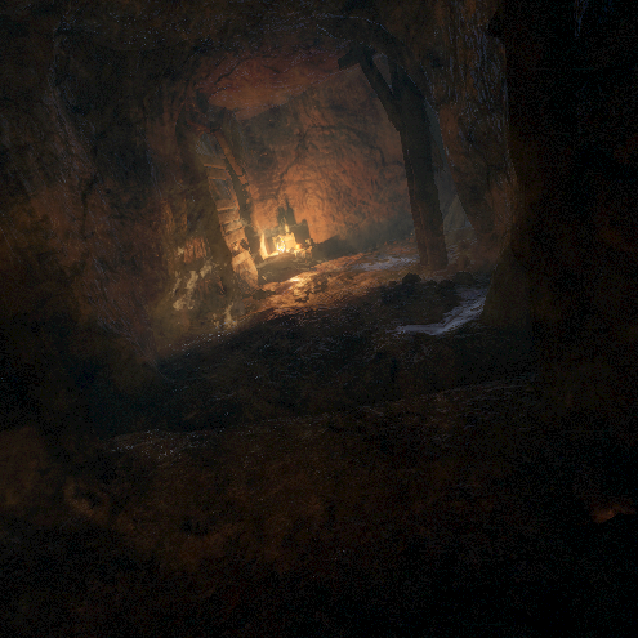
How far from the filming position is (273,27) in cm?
650

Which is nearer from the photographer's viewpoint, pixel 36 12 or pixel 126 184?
pixel 36 12

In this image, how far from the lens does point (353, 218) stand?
1276 cm

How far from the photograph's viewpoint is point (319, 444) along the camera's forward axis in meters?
3.38

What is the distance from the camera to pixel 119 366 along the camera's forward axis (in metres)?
4.75

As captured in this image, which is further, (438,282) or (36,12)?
(438,282)

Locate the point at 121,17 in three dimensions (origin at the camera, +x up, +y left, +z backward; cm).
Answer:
(368, 241, -498)

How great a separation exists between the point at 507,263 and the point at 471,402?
1613 mm

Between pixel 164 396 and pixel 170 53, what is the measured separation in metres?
4.91

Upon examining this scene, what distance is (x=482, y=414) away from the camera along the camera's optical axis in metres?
3.20

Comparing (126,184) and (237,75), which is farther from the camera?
(237,75)

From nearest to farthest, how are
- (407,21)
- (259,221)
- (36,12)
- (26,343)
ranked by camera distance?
(26,343), (36,12), (407,21), (259,221)

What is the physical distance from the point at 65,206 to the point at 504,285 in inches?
200

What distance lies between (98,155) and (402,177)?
29.2ft

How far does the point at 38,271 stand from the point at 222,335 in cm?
335

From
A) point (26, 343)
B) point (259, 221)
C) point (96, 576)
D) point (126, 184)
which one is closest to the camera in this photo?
point (96, 576)

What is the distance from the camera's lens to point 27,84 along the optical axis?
4476 mm

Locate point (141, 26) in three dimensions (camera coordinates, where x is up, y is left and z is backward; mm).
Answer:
(3765, 2297, -5261)

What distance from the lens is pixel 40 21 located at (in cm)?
434

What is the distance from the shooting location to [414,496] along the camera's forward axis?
2624mm

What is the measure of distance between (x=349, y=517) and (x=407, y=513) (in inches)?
13.8

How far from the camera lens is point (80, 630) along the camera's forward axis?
2.18 m

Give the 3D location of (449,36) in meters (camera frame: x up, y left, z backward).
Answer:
(3.52, -1.62, -5.30)
